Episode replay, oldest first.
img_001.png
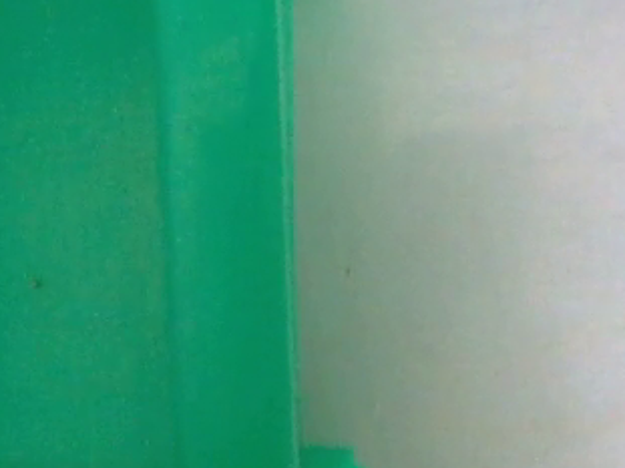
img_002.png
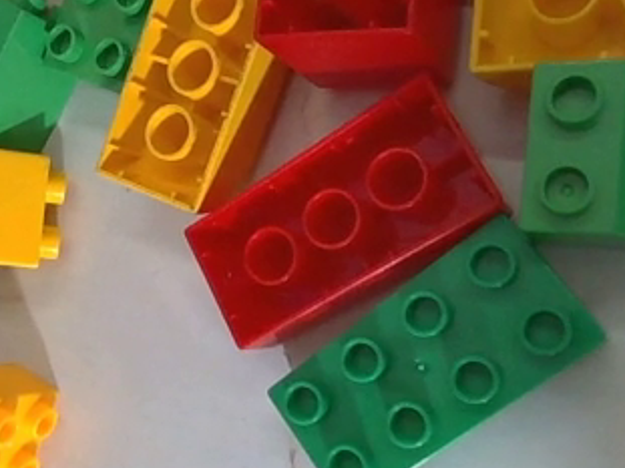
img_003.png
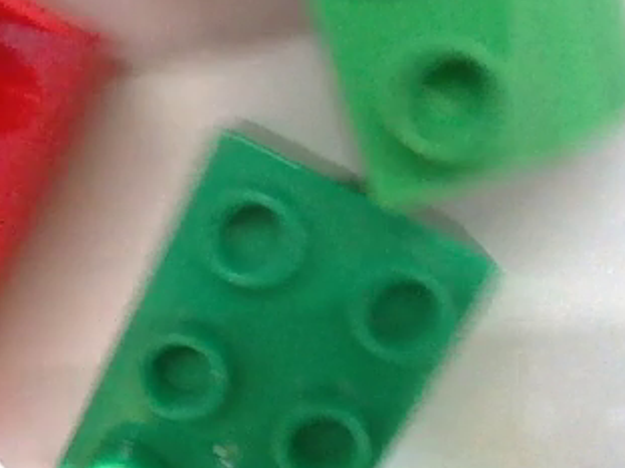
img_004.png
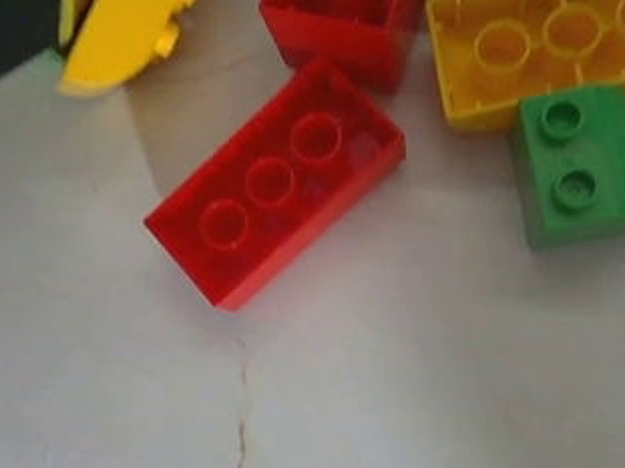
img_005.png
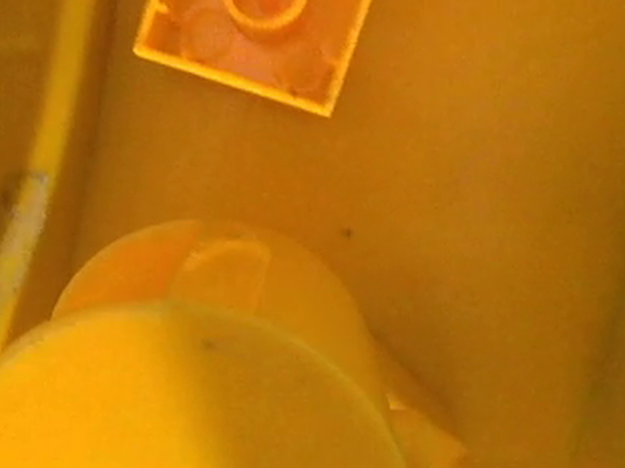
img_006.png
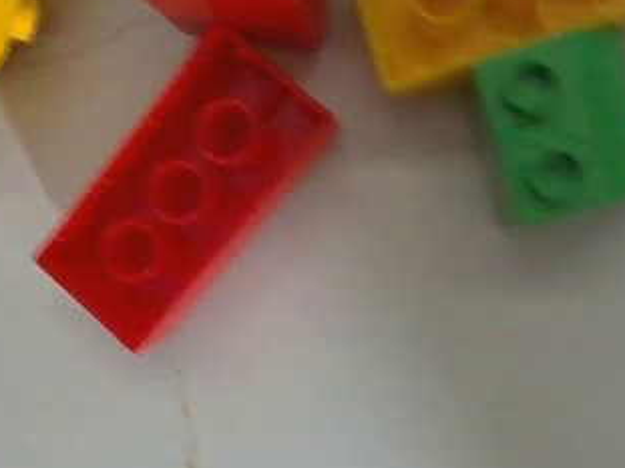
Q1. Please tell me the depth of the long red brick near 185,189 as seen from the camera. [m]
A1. 0.164

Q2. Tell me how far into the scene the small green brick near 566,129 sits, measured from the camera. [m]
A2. 0.147

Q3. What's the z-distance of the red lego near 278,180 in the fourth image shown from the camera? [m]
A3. 0.207

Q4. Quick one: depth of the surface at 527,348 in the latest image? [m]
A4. 0.177

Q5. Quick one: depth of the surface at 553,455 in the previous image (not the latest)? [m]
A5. 0.148

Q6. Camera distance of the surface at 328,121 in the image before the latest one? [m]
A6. 0.142

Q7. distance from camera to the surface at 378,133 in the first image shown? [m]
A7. 0.141

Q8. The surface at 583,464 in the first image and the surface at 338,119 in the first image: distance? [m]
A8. 0.072

